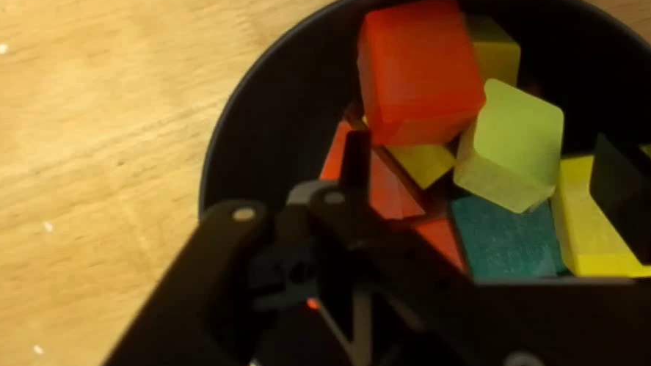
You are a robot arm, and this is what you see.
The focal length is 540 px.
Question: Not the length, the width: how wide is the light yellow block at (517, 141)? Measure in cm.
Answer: The light yellow block at (517, 141): about 3.2 cm.

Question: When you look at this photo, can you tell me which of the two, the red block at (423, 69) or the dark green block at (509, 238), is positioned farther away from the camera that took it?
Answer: My answer is the dark green block.

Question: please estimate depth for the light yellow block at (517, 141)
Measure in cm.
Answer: The camera is 17.4 cm from the light yellow block at (517, 141).

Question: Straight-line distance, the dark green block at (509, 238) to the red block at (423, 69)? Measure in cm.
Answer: It's about 8.1 cm.

